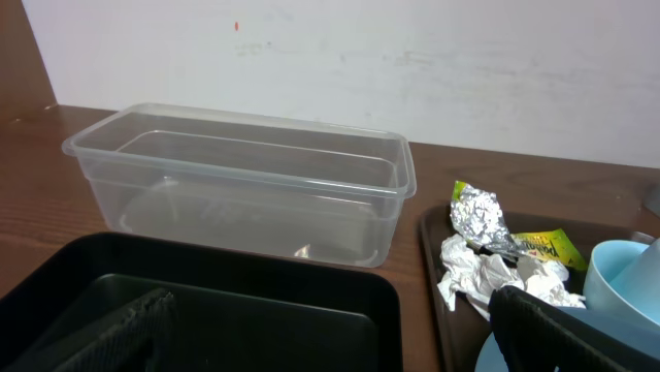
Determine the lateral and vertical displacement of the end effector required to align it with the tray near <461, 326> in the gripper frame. 111 mm right; 160 mm down
